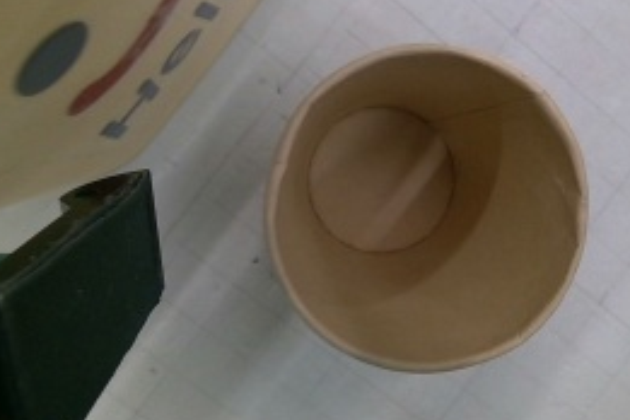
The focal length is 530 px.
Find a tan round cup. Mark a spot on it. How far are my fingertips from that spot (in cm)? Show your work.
Where the fingertips would meet: at (402, 198), depth ≈ 11.4 cm
Tan round cup: at (426, 206), depth ≈ 19.6 cm
Forward = object depth − fingertip depth = 19.6 − 11.4 = 8.2 cm
Right of the fingertips ≈ 1.6 cm
Down from the fingertips ≈ 0.8 cm
Total distance = √(forward² + right² + down²) = √(8.2² + 1.6² + 0.8²) = 8.4 cm
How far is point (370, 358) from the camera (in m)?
0.12
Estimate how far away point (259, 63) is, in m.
0.19
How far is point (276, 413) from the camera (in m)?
0.20
